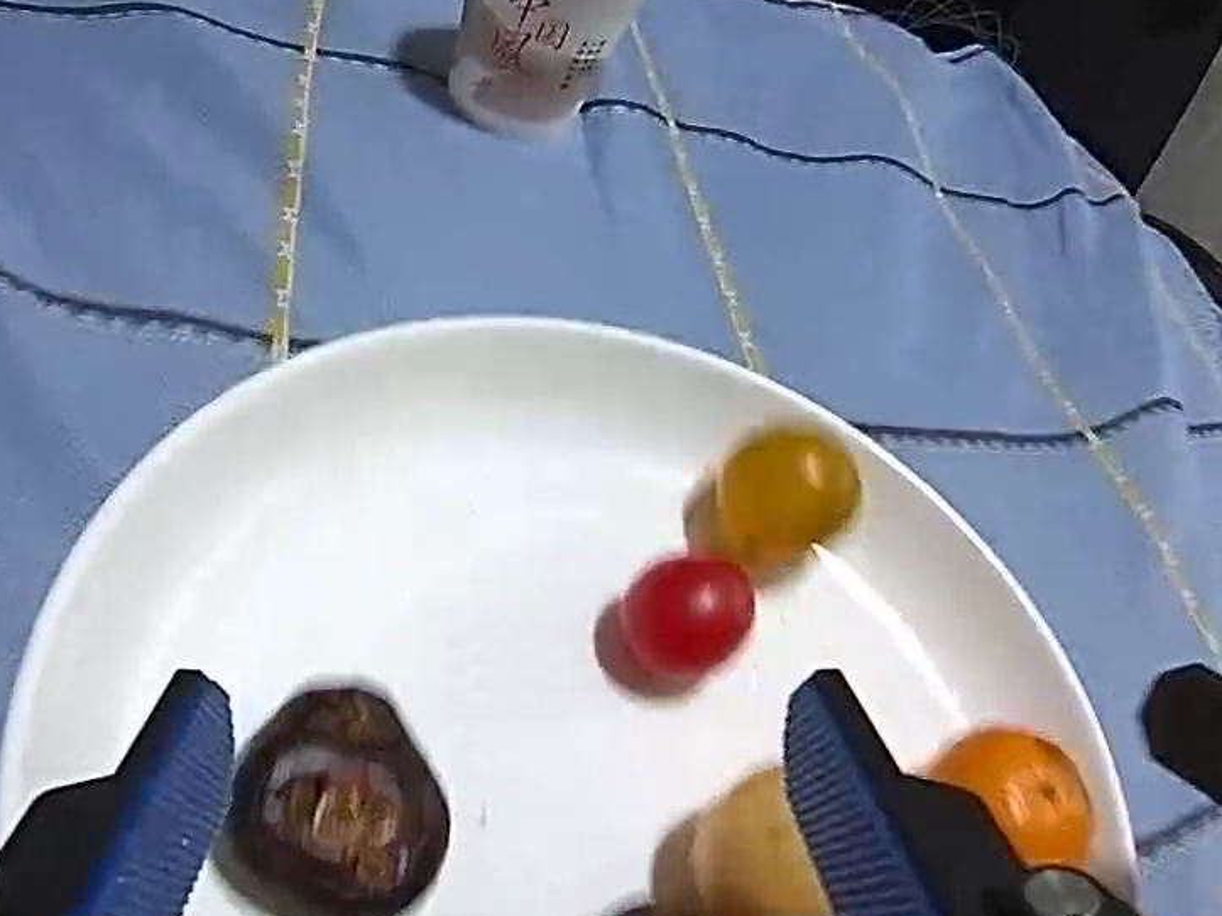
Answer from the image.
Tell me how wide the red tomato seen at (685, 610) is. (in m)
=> 0.031 m.
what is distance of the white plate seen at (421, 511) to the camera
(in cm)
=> 24.4 cm.
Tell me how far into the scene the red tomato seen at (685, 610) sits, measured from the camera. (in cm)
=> 23.1 cm.
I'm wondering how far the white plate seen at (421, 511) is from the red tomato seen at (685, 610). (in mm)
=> 66 mm.
